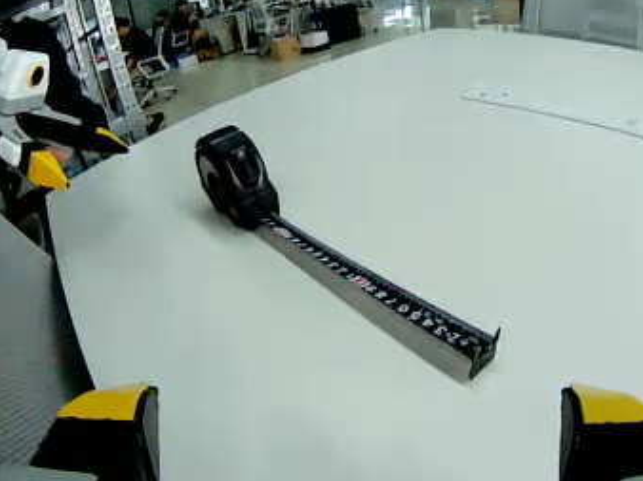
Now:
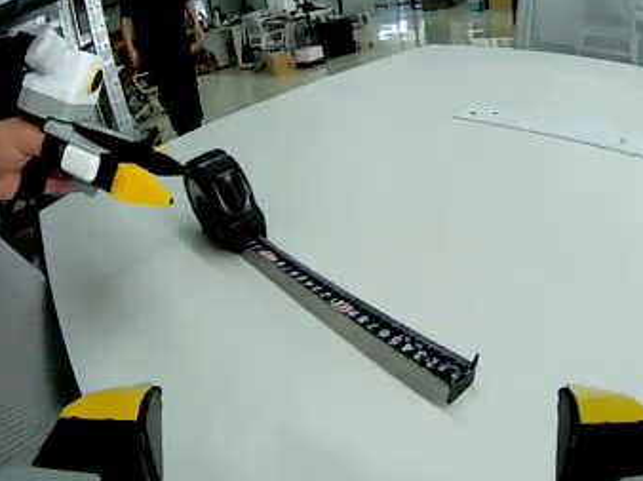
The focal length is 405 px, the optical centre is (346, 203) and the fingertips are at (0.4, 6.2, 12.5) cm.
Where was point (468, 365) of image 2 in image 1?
[490, 340]
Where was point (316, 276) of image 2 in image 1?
[332, 252]
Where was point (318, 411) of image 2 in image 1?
[336, 388]
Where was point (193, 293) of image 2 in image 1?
[206, 270]
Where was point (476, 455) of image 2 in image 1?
[497, 432]
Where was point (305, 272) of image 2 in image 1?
[320, 248]
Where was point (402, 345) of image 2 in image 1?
[422, 320]
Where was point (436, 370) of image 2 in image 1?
[457, 345]
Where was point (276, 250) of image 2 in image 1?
[290, 226]
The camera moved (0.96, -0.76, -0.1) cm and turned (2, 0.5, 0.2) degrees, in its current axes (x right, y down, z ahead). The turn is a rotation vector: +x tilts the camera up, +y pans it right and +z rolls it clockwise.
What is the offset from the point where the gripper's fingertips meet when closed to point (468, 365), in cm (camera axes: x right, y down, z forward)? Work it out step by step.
Match in image 1: (490, 340)
Lens distortion: too large to triangulate
Depth ≈ 20.4 cm
Right of the camera ≈ 6.7 cm
Down from the camera ≈ 9.0 cm
From the fingertips = (right, down, depth) - fingertips = (6.7, 9.0, 20.4) - (0.4, 6.2, 12.5) = (6.3, 2.8, 7.9) cm
If I closed now, would that point be between the fingertips? no
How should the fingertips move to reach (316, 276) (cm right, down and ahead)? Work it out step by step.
Match in image 1: (332, 252)
Lens distortion: small
Corrected for the turn = (332, 252) rotated by (-2, -0.5, -0.2) degrees = (329, 266)
Disparity in x = 329 - 316 = 13 px
Pixels from centre = 329 - 346 = -17 px
Depth = (focal length · move right - pixels from centre · move ahead) / disparity = (405 · 0.96 - (-17) · (-0.1)) / 13 = (388.8 - 1.7) / 13 = 387.1 / 13 = 29.8 cm
Right of the camera = (x - centre x) · depth / focal length = (316 - 346) · 29.8 / 405 = -2.2 cm
Down from the camera = (y - centre y) · depth / focal length = (276 - 203) · 29.8 / 405 = 5.4 cm
From the fingertips = (right, down, depth) - fingertips = (-2.2, 5.4, 29.8) - (0.4, 6.2, 12.5) = (-2.6, -0.8, 17.3) cm
If I closed now, would that point be between the fingertips? no
